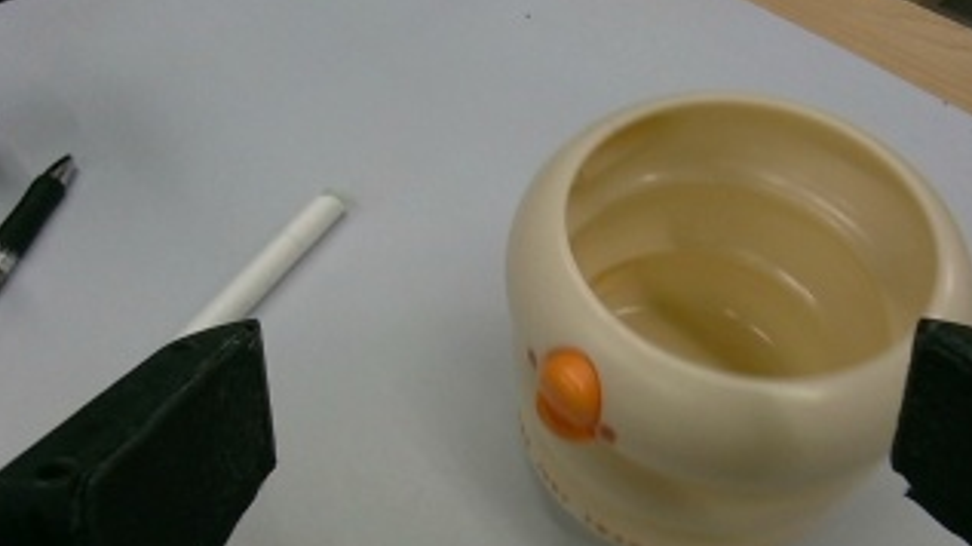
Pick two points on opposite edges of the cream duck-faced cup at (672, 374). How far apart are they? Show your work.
Physical span ≈ 12.2 cm
Endpoints: (580, 520), (836, 119)
Span in pixels = √((836 − 580)² + (520 − 119)²) = 476 px
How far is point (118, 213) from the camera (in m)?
0.286
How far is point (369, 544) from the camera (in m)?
0.203
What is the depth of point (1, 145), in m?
0.313
